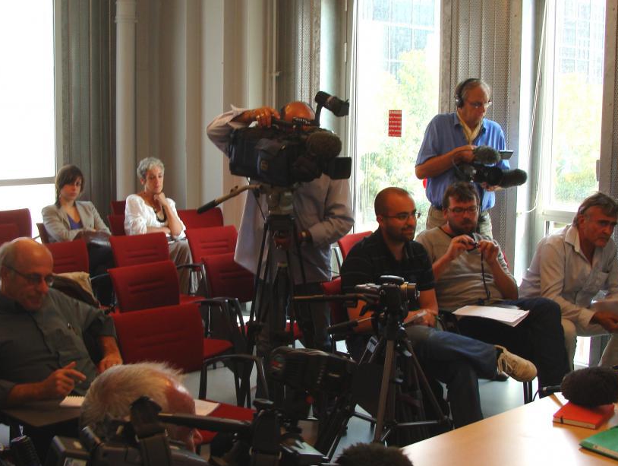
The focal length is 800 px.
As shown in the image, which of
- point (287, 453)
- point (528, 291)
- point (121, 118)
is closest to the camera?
point (287, 453)

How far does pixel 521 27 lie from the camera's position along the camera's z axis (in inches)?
199

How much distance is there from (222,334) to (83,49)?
13.2 ft

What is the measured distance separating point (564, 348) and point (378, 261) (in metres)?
1.05

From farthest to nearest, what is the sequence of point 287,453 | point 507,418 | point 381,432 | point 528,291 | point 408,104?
point 408,104 → point 528,291 → point 381,432 → point 507,418 → point 287,453

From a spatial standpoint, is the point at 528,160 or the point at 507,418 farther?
the point at 528,160

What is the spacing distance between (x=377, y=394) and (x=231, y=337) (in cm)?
114

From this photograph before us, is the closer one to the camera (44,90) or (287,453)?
(287,453)

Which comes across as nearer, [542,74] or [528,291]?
[528,291]

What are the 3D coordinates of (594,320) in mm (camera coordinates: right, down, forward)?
(1497, 457, 4205)

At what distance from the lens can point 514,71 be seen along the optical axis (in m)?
5.06

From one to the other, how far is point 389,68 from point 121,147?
8.45ft

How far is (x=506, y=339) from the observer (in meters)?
3.98

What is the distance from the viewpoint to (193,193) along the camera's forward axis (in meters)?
6.92

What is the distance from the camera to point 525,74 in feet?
17.0

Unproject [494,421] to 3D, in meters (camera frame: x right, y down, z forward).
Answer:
(0.54, 0.54, 2.32)

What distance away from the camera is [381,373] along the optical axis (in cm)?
301

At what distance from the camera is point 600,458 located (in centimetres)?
206

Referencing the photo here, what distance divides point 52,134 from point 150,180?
149 centimetres

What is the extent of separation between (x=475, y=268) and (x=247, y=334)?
1232 mm

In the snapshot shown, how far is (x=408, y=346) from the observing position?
2.96m

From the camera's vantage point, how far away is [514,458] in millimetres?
2059

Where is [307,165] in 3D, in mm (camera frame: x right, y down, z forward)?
(-8, -296, 3508)
